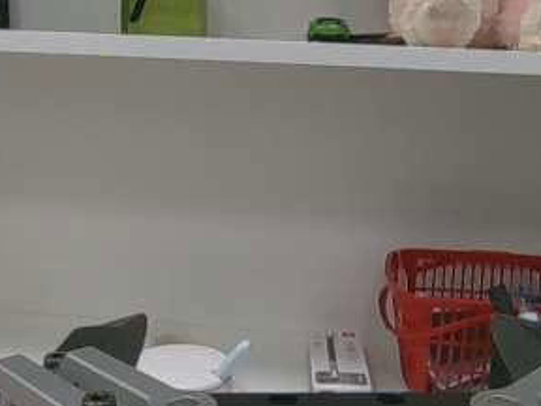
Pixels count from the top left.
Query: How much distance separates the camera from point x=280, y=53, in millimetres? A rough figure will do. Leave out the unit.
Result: 521
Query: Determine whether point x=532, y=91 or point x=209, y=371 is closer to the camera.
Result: point x=209, y=371
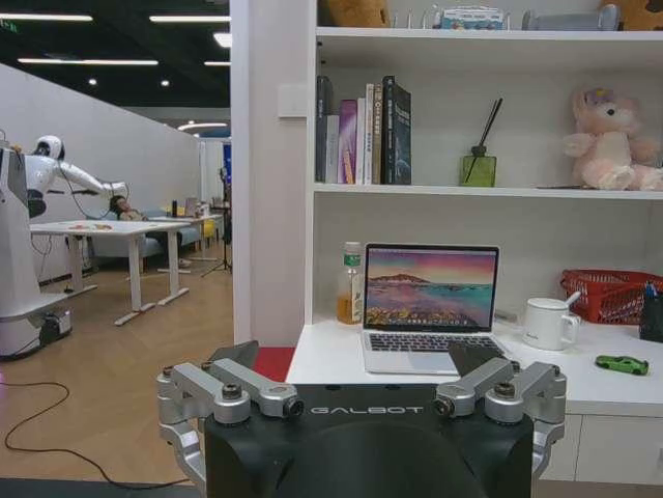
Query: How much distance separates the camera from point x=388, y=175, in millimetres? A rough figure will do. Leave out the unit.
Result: 958
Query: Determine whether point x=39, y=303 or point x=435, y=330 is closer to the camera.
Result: point x=435, y=330
